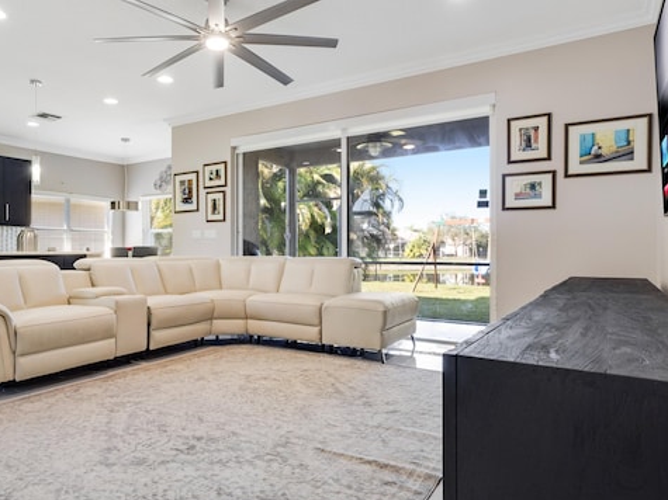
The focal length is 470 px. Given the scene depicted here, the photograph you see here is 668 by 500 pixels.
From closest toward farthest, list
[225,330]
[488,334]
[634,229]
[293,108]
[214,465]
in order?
[488,334] < [214,465] < [634,229] < [225,330] < [293,108]

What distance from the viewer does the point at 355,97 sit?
515 centimetres

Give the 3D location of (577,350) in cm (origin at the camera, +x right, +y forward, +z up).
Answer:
(46, 96, -19)

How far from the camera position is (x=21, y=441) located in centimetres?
225

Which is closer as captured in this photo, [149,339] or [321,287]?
[149,339]

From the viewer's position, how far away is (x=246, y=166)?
241 inches

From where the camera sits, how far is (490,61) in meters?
4.37

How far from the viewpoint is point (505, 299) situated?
14.2 ft

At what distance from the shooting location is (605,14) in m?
3.72

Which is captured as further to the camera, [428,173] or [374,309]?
[428,173]

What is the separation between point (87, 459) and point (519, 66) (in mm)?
4322

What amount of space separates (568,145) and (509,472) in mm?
3822

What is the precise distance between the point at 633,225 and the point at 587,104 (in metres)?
1.03

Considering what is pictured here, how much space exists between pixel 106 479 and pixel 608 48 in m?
4.47

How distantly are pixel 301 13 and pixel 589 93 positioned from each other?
7.92 ft

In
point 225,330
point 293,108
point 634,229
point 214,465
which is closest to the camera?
point 214,465

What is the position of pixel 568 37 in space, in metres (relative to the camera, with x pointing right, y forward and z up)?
(1.93, 3.99, 1.77)

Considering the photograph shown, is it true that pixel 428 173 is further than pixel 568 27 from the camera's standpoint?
Yes

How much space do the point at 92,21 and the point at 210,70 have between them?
135cm

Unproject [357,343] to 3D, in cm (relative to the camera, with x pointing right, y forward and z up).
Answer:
(19, 403, -77)

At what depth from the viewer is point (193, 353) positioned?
4.23 meters

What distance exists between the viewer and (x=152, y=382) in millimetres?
3273

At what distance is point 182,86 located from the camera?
5.14 meters
